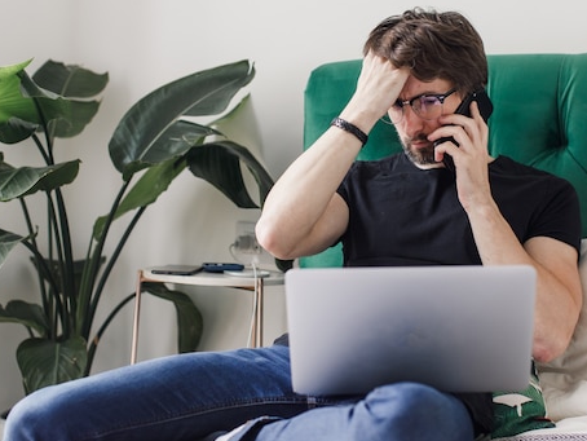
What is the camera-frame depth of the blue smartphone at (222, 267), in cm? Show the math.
Edges: (200, 267), (244, 268)
Real size across the view: about 10.7 cm
Size in pixels = sqrt((244 - 200)^2 + (268 - 267)^2) = 44 px
Focal length: about 900 px
Depth = focal length * real size / size in pixels = 900 * 10.7 / 44 = 218.9 cm
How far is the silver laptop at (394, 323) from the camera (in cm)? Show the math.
Edges: (288, 332), (533, 327)
Real size across the view: about 28.5 cm
Size in pixels = sqrt((533 - 288)^2 + (332 - 327)^2) = 245 px
Depth = focal length * real size / size in pixels = 900 * 28.5 / 245 = 104.7 cm
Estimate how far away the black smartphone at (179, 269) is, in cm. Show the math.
Edges: (150, 270), (201, 270)
Real size across the view: about 12.5 cm
Size in pixels = 201 - 150 = 51 px
Depth = focal length * real size / size in pixels = 900 * 12.5 / 51 = 220.6 cm
